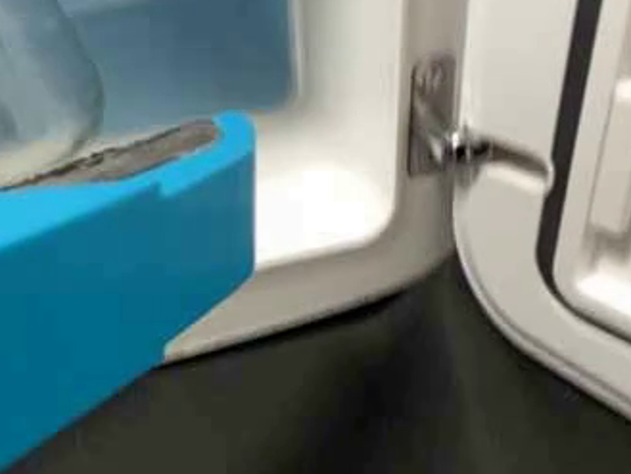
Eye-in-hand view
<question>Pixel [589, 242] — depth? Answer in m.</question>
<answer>Close to 0.198 m.</answer>
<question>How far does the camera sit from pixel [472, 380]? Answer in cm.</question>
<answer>It's 22.4 cm away.</answer>
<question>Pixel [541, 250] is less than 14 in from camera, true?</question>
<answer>yes</answer>
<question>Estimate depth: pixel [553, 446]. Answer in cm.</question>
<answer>I'd say 20.6 cm.</answer>
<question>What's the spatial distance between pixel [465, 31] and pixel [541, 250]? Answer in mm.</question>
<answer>Around 56 mm.</answer>
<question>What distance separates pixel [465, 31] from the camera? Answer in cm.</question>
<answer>About 20.2 cm.</answer>
